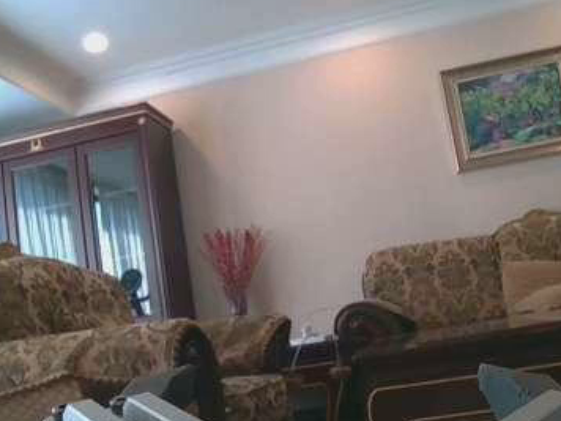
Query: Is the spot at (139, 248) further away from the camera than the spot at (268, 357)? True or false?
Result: true
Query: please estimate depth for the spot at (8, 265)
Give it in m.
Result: 1.96 metres
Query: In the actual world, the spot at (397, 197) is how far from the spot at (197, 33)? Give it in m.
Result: 1.63 metres
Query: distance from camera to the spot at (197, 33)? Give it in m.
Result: 3.99 metres
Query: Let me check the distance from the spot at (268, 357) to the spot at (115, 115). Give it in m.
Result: 2.09 metres
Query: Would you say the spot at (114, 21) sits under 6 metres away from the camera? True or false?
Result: true
